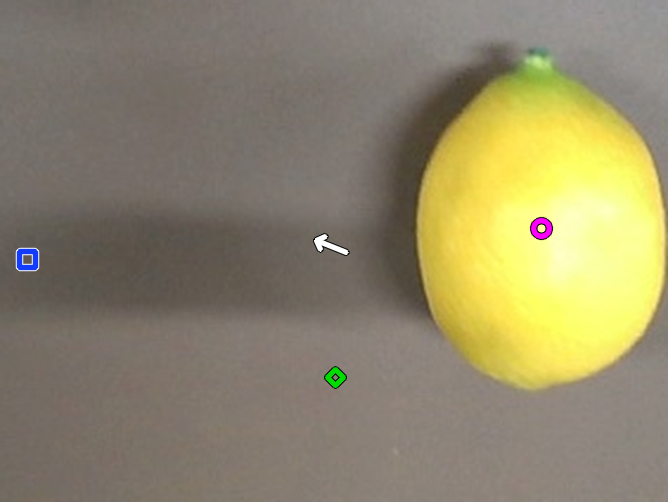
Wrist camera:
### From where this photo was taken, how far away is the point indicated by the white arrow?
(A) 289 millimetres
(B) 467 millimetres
A

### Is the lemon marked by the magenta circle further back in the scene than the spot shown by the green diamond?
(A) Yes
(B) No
B

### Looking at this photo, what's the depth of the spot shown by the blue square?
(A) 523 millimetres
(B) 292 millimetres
B

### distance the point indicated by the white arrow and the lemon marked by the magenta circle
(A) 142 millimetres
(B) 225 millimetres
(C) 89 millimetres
C

